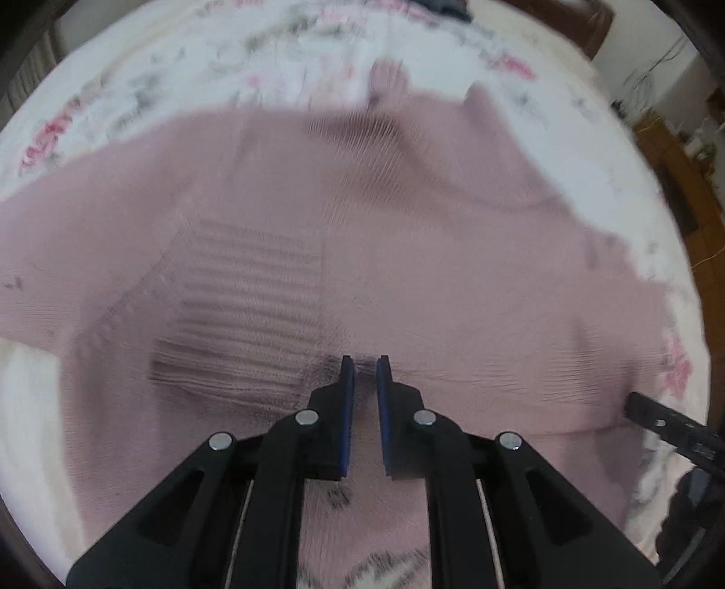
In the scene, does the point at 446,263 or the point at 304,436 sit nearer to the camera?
the point at 304,436

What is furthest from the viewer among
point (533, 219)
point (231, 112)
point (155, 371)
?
point (533, 219)

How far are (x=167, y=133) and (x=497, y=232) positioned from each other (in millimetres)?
237

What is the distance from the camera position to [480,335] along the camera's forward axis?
13.7cm

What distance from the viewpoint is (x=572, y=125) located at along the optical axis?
0.282 m

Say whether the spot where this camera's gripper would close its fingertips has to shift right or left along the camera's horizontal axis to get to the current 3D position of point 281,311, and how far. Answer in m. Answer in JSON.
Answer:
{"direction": "left", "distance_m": 0.036}

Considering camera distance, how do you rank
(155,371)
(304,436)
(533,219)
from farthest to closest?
(533,219) → (155,371) → (304,436)

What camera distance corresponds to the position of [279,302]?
0.120 meters

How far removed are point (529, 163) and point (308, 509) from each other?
0.992ft

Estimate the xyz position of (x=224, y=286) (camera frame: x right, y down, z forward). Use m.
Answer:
(-0.063, -0.005, 0.115)

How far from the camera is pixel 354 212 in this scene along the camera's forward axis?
5.62 inches

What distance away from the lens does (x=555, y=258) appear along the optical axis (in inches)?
6.73

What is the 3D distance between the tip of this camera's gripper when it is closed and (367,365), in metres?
0.011

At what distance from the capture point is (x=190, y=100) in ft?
0.498

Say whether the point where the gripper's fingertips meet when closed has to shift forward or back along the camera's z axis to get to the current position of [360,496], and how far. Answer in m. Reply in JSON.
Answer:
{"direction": "back", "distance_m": 0.028}

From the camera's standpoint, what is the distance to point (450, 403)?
0.399 feet

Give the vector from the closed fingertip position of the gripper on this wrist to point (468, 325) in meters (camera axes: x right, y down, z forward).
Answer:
(0.054, -0.021, 0.007)

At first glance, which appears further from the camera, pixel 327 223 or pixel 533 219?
pixel 533 219

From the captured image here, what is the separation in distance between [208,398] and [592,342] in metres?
0.243

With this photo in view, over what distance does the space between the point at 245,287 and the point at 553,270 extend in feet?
0.644

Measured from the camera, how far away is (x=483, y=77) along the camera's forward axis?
266mm

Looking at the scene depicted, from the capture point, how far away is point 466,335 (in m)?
0.135

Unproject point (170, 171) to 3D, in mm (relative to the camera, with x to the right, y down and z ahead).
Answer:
(-114, -75, 122)

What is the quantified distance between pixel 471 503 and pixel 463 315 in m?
0.106

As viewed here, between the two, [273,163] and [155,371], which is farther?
[273,163]

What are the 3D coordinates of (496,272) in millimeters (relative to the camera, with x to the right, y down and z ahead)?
(79, -16, 154)

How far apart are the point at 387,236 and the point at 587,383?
172mm
